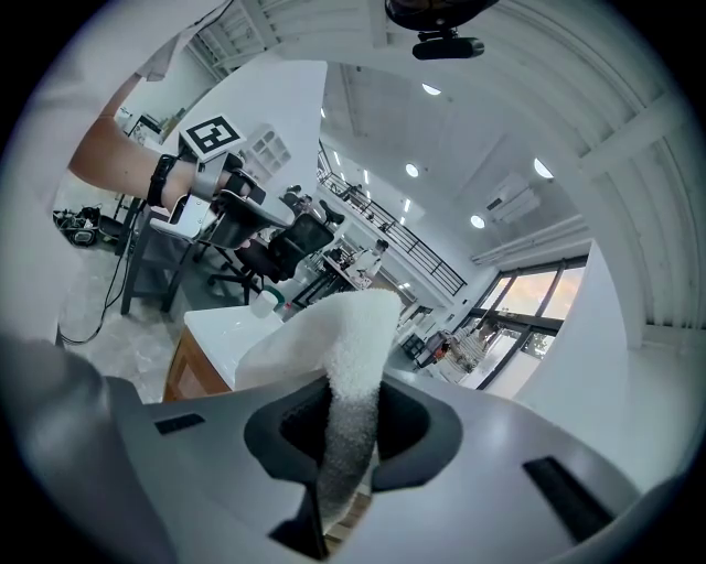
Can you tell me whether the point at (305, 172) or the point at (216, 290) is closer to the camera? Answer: point at (216, 290)
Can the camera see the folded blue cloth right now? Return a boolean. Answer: False
